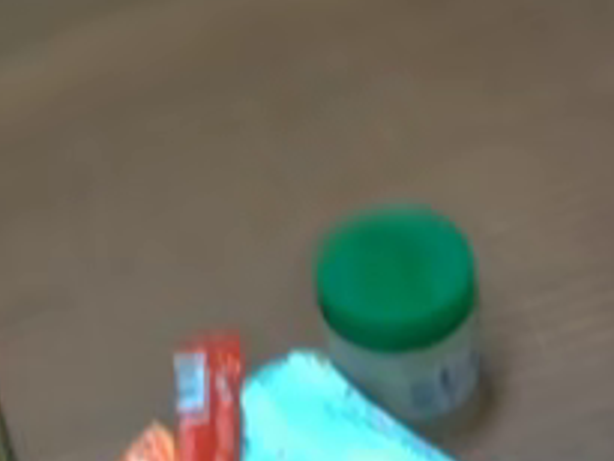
Work out how far the spot at pixel 223,345 is from the camera's viewpoint. No need to be exact. Spell it out.
Forty-eight centimetres.
Work out how far the spot at pixel 217,94 is from the camera's viewpoint. No need to be exact. Spell it out.
Sixty-six centimetres.
Work out how far the spot at pixel 271,25 is from the camera's viewpoint. No need to be exact. Spell it out.
Seventy centimetres.
Work out how far the spot at pixel 274,309 is from the camera's viewpoint. No need to be exact. Spell it out.
Fifty-three centimetres.
Work out how far the spot at pixel 555,390 is from the camera's viewpoint. No need to be exact. Spell it out.
Forty-eight centimetres.
Work out how far the spot at pixel 516,438 is from the camera's viewpoint. No need to be exact. Spell it out.
Forty-seven centimetres.
Not the pixel distance, the real one: how far is the spot at pixel 217,94 from the spot at pixel 172,438? No need to be exact. Spell it out.
Twenty-eight centimetres.
